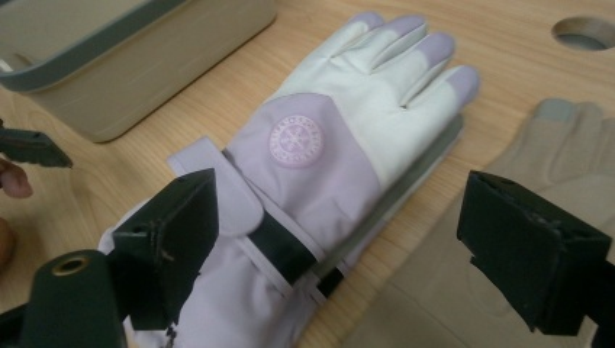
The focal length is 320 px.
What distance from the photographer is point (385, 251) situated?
198mm

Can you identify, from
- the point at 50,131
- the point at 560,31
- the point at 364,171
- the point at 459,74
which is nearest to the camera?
the point at 364,171

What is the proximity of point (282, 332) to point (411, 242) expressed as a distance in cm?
9.5

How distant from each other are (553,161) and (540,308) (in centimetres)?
16.9

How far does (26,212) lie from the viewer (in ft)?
0.868

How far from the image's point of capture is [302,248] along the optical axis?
138mm

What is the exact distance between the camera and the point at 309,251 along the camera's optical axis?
138mm

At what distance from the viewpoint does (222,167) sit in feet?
0.538

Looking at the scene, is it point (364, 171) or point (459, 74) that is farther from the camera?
point (459, 74)

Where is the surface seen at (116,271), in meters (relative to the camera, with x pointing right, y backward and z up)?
(-0.039, -0.065, -0.020)

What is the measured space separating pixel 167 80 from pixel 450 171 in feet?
0.856

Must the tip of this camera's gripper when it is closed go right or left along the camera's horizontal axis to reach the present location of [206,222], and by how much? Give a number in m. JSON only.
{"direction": "left", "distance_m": 0.037}

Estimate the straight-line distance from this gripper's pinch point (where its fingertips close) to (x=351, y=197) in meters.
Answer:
0.042

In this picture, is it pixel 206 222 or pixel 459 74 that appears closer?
pixel 206 222

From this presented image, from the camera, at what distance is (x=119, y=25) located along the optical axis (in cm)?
24.0

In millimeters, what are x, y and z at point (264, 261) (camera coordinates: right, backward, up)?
(-18, -136, -38)

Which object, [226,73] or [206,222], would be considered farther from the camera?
[226,73]

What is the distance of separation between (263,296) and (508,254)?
3.77 inches

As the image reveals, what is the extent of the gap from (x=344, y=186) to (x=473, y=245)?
7.3 centimetres

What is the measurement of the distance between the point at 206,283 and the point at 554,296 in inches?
4.82

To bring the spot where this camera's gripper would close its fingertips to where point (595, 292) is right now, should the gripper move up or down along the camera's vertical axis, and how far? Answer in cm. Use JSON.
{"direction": "down", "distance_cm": 1.7}

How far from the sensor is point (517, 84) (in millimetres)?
254

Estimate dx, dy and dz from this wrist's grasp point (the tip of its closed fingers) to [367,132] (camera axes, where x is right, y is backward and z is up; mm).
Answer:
(23, -52, 28)

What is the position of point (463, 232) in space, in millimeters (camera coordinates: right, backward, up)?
(47, -93, -18)

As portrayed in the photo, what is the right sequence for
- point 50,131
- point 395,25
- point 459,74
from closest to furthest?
point 459,74
point 395,25
point 50,131

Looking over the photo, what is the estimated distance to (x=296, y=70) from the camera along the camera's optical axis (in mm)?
202

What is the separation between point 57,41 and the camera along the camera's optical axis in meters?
0.362
